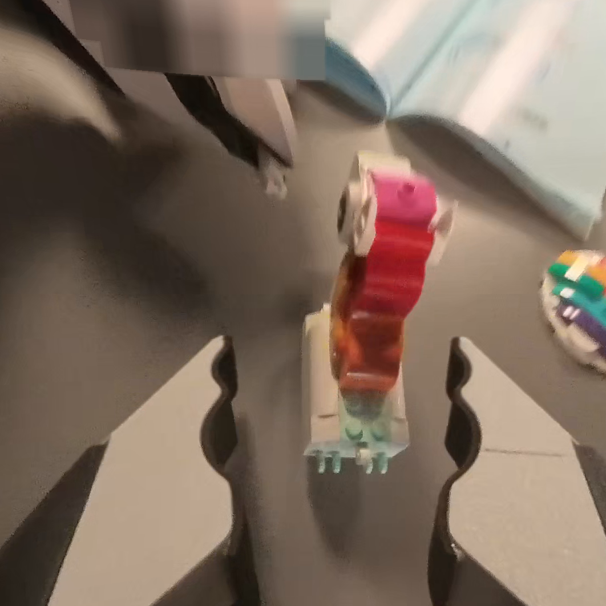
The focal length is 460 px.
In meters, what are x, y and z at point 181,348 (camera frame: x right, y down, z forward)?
(-0.044, 0.019, 0.173)

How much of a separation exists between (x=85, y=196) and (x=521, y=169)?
19.6cm

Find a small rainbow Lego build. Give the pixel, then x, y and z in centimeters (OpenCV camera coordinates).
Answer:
(599, 313), at (13.6, 0.6, 20.0)

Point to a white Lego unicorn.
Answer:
(379, 289)

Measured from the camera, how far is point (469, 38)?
0.28 m

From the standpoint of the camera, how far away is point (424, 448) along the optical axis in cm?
16.7

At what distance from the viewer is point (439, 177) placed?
23.9cm

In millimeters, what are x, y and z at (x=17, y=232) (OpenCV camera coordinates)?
(-103, -22, 186)

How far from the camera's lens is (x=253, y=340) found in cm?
17.9

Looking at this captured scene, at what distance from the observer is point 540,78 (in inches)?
10.20

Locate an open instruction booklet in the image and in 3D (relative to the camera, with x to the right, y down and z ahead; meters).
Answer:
(477, 40), at (0.097, -0.138, 0.271)

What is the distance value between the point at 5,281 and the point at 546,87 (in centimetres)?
27.0

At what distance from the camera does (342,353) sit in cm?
13.5

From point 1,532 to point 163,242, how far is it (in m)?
0.11

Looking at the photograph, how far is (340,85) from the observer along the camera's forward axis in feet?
0.84

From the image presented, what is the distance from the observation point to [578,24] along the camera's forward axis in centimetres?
28.7
